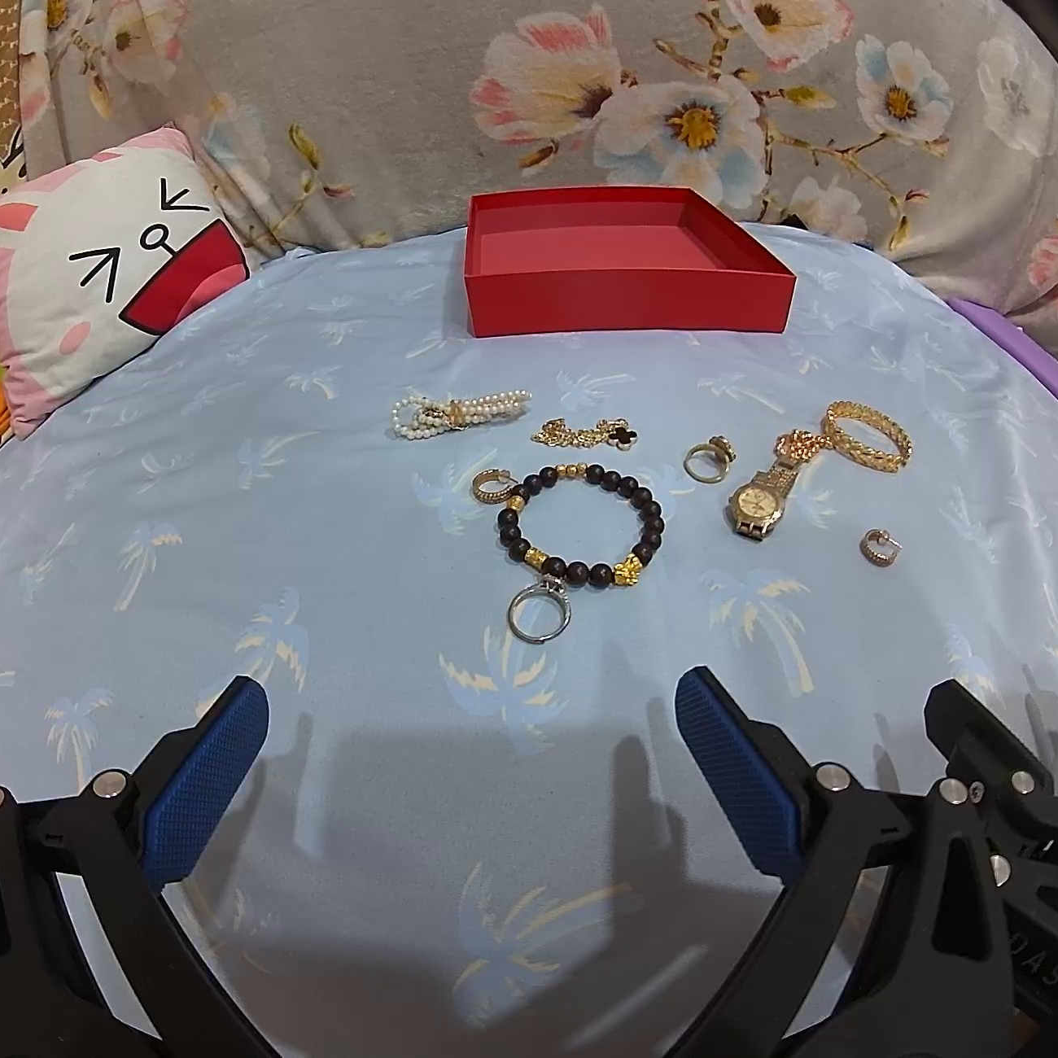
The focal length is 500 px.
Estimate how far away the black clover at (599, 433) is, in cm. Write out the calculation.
Real size: about 4.8 cm
Endpoints: (538, 430), (637, 435)
Size in the image = sqrt((637 - 538)^2 + (435 - 430)^2) = 99 px
Depth = focal length * real size / size in the image = 500 * 4.8 / 99 = 24.2 cm
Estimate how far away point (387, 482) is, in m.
0.22
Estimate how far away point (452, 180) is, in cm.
51.7
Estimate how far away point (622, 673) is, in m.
0.14
